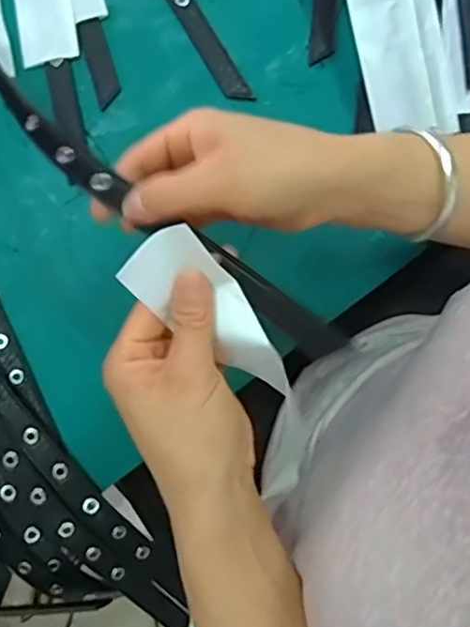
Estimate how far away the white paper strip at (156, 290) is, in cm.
29.8
